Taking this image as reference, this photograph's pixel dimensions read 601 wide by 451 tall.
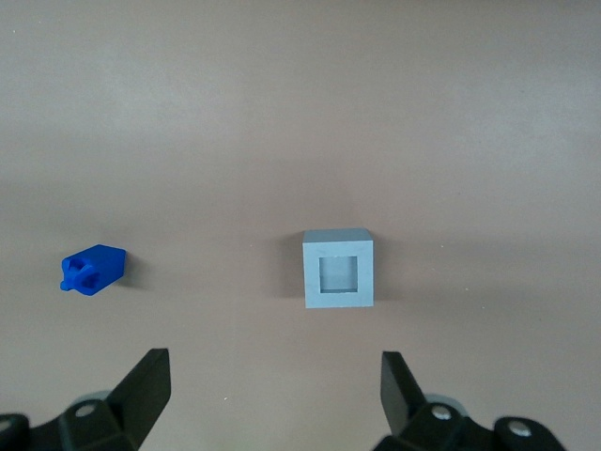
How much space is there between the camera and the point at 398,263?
54.8 cm

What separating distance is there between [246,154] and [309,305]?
0.232m

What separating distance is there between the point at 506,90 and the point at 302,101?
0.927ft

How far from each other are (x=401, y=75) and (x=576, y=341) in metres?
0.492

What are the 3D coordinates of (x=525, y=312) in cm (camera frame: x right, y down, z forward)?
(34.2, 13.4, 55.6)

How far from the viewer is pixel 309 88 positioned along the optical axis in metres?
0.504

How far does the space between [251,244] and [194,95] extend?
0.230 meters

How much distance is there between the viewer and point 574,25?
1.572 feet

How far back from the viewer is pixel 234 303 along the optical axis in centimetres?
56.9

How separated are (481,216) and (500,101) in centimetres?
16.2

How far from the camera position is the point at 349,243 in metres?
0.464

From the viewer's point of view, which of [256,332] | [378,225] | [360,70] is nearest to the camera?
[360,70]

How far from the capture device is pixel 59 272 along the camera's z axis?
56.8 centimetres

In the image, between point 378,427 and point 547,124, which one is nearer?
point 547,124

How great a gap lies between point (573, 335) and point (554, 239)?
0.163 metres

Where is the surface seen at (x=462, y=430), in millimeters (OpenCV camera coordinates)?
(40, 52, 91)

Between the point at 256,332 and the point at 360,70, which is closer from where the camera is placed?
the point at 360,70

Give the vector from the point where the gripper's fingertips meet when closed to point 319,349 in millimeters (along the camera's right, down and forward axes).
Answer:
(34, 144, 425)

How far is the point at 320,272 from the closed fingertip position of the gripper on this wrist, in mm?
331

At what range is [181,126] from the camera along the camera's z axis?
0.519 metres

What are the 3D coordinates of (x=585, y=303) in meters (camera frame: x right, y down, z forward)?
(0.431, 0.118, 0.550)

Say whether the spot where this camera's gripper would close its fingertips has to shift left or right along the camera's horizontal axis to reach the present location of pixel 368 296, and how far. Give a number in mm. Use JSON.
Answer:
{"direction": "right", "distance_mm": 94}

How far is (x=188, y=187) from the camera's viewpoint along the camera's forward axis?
0.536 metres

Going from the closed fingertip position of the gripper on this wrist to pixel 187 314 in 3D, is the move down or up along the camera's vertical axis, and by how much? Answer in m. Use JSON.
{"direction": "down", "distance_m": 0.087}

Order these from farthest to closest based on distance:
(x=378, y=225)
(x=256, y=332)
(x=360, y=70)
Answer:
(x=256, y=332)
(x=378, y=225)
(x=360, y=70)

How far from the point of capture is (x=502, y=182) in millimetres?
520

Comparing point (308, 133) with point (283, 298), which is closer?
point (308, 133)
